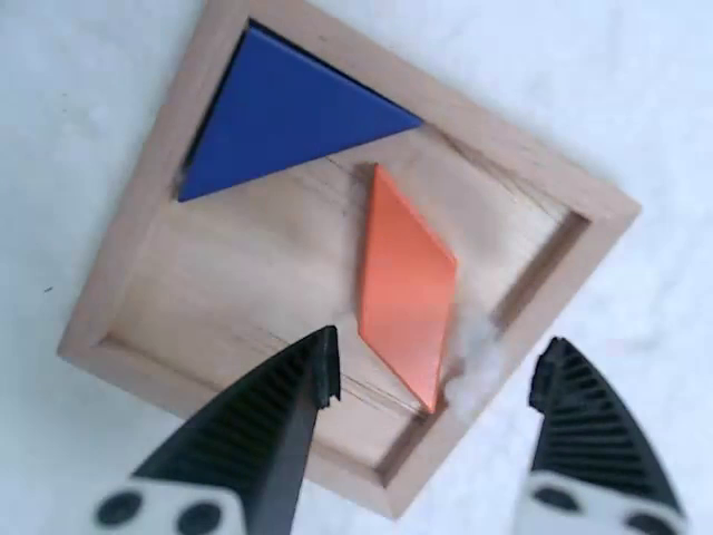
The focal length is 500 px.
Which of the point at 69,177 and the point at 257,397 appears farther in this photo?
the point at 69,177

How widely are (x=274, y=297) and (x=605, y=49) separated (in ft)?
0.349

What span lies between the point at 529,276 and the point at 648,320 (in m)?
0.040

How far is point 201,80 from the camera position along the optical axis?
121 millimetres

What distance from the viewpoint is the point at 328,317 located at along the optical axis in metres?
0.150

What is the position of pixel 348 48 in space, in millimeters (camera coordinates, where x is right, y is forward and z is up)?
(-5, 116, 50)

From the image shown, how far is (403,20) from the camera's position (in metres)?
0.118

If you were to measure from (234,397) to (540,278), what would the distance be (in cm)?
9.1

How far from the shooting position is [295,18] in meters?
0.113

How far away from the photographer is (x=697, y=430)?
6.55 inches

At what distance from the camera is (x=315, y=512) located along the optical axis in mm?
180

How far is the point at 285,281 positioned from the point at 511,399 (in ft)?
0.267

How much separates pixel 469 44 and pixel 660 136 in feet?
0.171

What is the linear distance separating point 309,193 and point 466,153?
4.2 cm

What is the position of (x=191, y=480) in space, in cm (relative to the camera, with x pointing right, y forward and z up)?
(-2.8, 7.9, -3.3)

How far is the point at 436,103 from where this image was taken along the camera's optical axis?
119 mm

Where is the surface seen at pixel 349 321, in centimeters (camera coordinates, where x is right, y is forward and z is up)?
(-0.6, 15.1, -1.6)

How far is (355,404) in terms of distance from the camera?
0.162 meters

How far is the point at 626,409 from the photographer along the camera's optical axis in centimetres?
9.1

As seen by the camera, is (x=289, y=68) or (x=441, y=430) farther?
(x=441, y=430)
